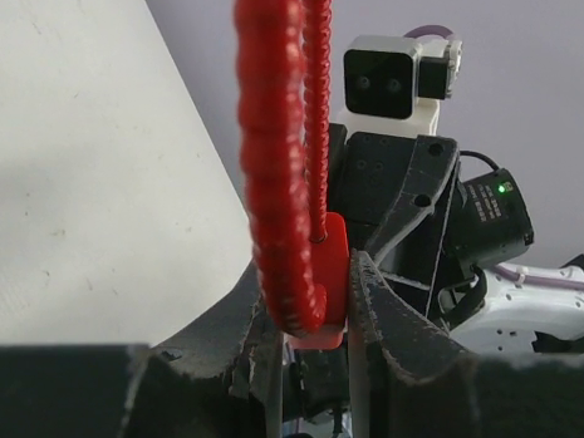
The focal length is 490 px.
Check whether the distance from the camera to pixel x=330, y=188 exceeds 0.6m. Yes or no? no
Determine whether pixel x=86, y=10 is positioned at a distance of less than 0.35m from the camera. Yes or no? no
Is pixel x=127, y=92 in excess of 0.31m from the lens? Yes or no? yes
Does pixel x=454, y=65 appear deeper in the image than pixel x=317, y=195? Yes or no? yes
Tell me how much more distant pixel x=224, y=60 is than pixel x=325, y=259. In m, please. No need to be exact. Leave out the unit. 0.64
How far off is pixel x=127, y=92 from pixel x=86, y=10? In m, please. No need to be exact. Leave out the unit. 0.10
